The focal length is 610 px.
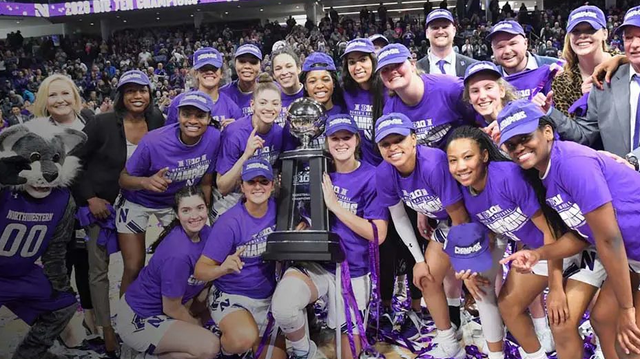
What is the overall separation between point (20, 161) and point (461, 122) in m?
2.11

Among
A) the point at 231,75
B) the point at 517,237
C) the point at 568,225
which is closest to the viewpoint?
the point at 568,225

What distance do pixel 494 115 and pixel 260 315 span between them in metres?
1.54

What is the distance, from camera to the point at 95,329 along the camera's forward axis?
3.32m

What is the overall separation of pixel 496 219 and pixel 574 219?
47 cm

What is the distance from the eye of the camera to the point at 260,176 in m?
2.96

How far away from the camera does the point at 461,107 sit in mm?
3181

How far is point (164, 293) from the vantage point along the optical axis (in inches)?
116

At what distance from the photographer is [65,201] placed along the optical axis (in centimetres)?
235

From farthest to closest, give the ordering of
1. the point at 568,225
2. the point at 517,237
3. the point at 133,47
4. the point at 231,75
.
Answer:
the point at 133,47 > the point at 231,75 > the point at 517,237 > the point at 568,225

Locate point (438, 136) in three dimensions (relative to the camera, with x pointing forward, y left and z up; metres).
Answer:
(3.23, -0.64, 0.23)

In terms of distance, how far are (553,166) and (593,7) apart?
4.26ft

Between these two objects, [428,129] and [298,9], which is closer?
[428,129]

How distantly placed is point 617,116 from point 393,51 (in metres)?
1.10

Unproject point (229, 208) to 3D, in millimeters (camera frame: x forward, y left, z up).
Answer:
(3160, 463, -154)

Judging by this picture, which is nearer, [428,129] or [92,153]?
[92,153]

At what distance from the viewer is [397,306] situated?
12.8 feet

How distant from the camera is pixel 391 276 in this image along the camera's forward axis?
3.64 metres

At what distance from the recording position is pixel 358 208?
10.6 feet

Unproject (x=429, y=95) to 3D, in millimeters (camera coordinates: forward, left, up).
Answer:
(3207, -581, 442)

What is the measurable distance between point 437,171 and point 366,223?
22.0 inches

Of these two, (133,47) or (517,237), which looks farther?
(133,47)

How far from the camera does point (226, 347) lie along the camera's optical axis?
3.03 metres
